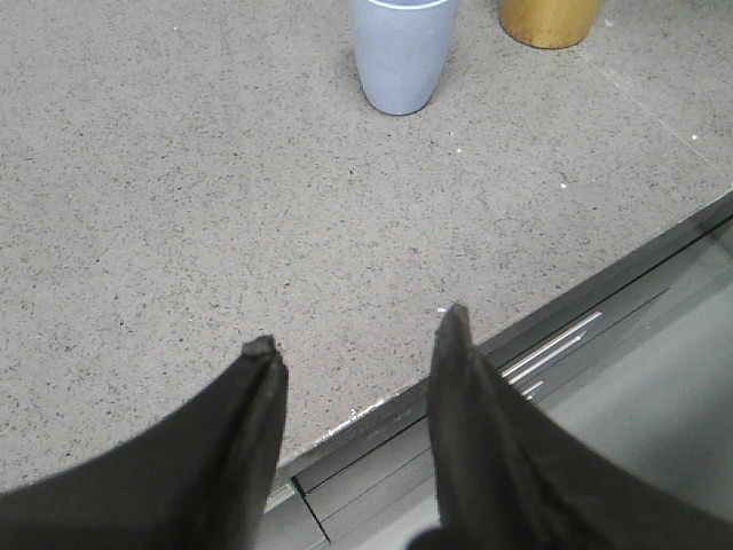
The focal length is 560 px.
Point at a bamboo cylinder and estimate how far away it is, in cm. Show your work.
Location: (543, 23)
Edge pixels: (502, 24), (591, 24)
Span in pixels = 591 - 502 = 89 px
True span ≈ 7.3 cm
Depth = focal length × true span / span in pixels = 560 × 7.3 / 89 = 45.9 cm
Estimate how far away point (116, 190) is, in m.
0.410
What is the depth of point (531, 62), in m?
0.477
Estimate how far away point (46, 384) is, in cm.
33.5
